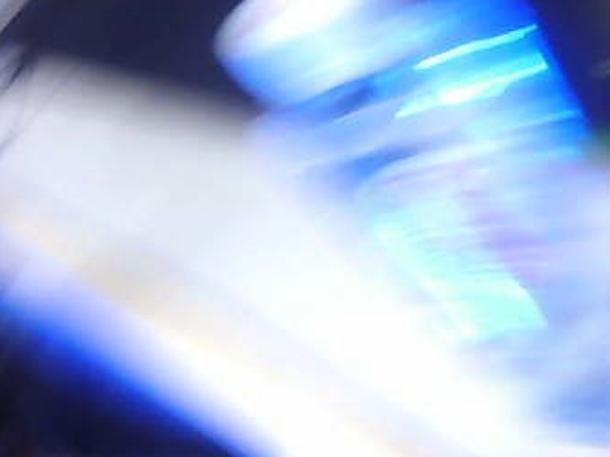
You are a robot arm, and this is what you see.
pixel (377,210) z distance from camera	39.7 cm
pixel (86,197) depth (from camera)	55.7 cm
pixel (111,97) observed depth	62.8 cm
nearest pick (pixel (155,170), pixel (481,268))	pixel (481,268)
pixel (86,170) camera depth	58.1 cm
